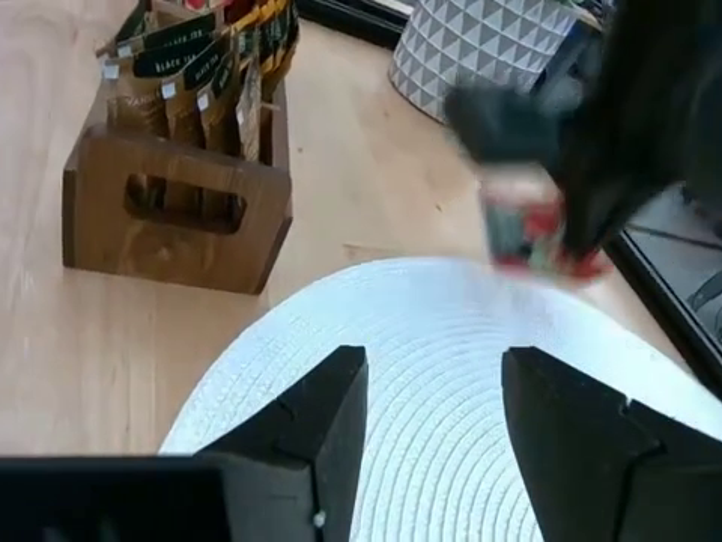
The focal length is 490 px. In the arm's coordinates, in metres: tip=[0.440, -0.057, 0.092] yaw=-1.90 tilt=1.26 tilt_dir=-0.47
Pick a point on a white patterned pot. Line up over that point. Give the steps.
White patterned pot: at (491, 39)
Going straight down, the gripper lands at: (310, 515)
Offset right in the image ≈ 0.071 m
Offset up in the image ≈ 0.341 m
Image right, in the arm's axes = (cos(yaw), sin(yaw)) = (cos(-1.90), sin(-1.90)) = (-0.323, -0.946)
Image up, in the arm's axes = (-sin(yaw), cos(yaw)) = (0.946, -0.323)
Move = offset right * image right + offset up * image up = 0.071 * (-0.323, -0.946) + 0.341 * (0.946, -0.323) = (0.300, -0.177) m
Target = tip + move = (0.440, -0.057) + (0.300, -0.177) = (0.740, -0.234) m
Length of the move = sqrt(0.300^2 + (-0.177)^2) = 0.348 m
Lined up before moving (within 0.02 m)? 0.348 >= 0.02, so no
